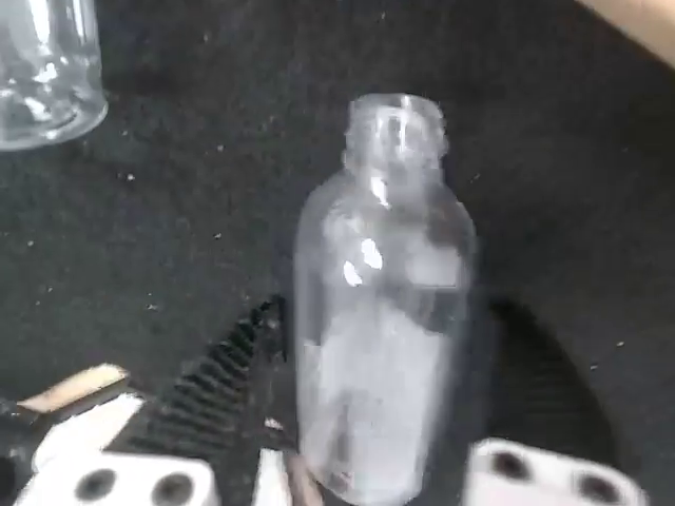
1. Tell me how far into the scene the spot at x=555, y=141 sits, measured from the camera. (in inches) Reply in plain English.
Estimated at 4.8 in.
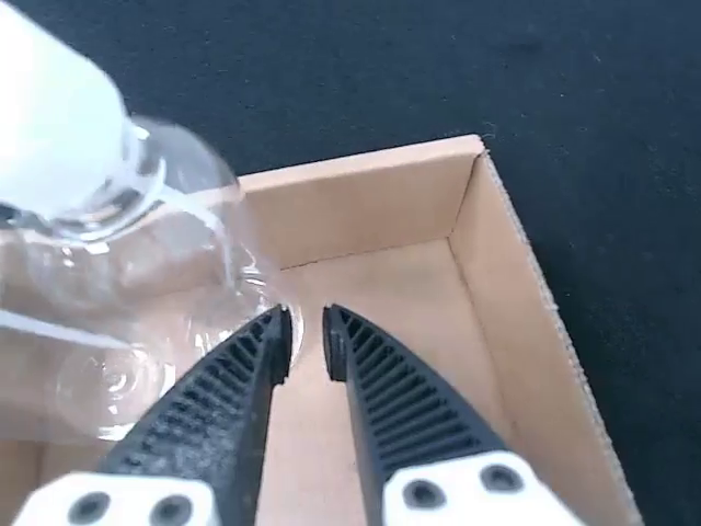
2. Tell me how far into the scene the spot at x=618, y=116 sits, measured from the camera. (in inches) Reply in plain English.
Estimated at 7.8 in.
